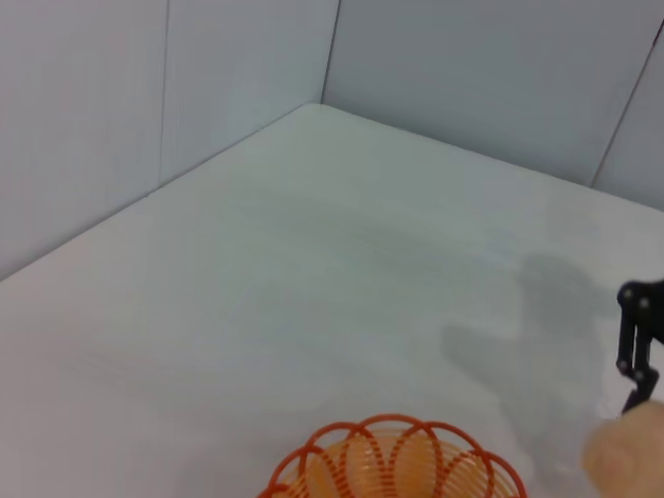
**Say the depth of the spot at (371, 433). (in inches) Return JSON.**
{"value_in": 13.7}

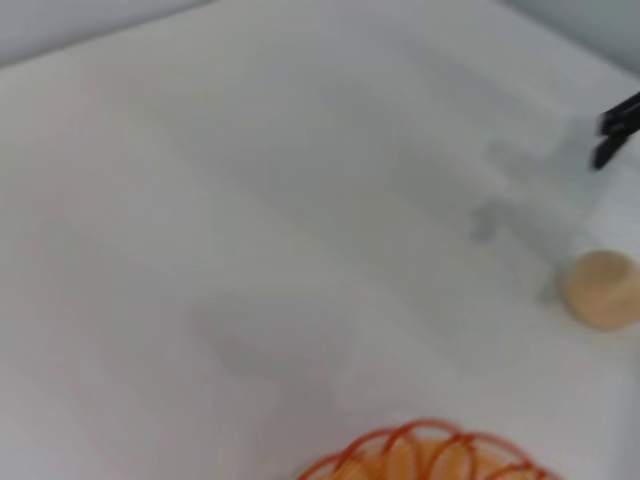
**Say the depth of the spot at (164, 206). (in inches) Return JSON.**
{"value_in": 16.1}

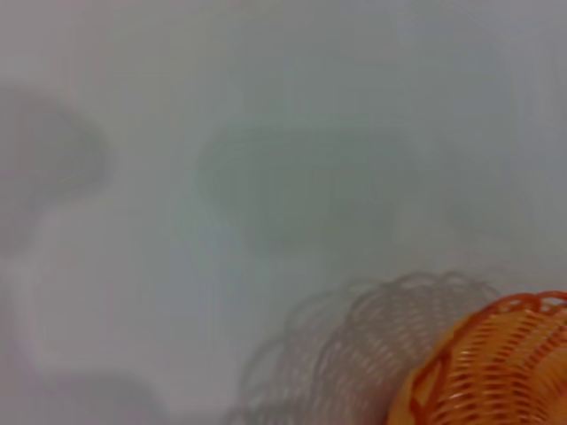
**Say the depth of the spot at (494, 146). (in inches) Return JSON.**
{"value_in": 12.7}

